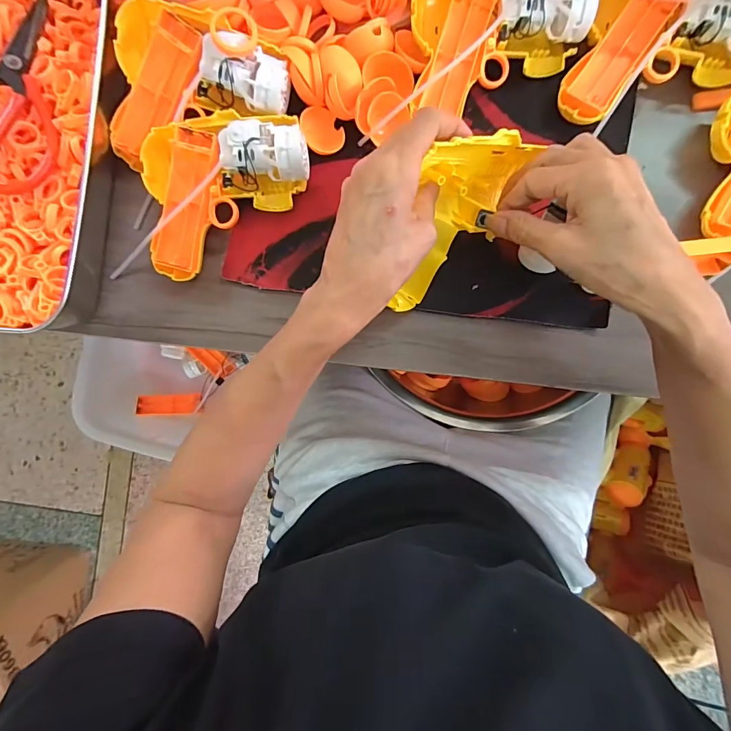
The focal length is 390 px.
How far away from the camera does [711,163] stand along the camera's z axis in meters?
0.318

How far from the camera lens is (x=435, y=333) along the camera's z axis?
1.090ft

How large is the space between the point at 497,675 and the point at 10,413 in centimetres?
137.2

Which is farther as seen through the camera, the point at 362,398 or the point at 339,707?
the point at 362,398

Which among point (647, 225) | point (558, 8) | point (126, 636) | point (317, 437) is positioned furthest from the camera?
point (317, 437)

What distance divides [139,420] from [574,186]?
65.7cm

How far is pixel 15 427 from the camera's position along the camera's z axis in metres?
1.077

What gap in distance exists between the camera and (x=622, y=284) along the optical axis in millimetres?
220

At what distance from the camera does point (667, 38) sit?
0.982 ft

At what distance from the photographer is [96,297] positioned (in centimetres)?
34.9

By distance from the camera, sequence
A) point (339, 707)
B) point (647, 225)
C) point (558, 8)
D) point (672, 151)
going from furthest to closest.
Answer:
point (672, 151) > point (558, 8) > point (647, 225) > point (339, 707)

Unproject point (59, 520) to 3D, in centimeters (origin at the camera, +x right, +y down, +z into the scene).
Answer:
(-83.3, 42.2, 106.8)

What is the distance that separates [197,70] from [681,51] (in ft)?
1.232

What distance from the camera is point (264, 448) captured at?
0.289m

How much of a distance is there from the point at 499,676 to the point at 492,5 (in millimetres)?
440

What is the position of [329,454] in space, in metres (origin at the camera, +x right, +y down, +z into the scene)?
(-0.040, 0.098, 0.432)

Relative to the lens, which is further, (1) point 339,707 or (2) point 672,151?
(2) point 672,151

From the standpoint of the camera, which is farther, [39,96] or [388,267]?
[39,96]

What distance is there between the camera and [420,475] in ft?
1.273

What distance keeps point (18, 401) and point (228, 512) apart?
1173 mm

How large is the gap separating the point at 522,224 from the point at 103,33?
0.358 m

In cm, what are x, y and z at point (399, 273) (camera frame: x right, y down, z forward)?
(2.1, -5.6, 23.8)

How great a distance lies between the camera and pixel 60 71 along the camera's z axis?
0.326 m
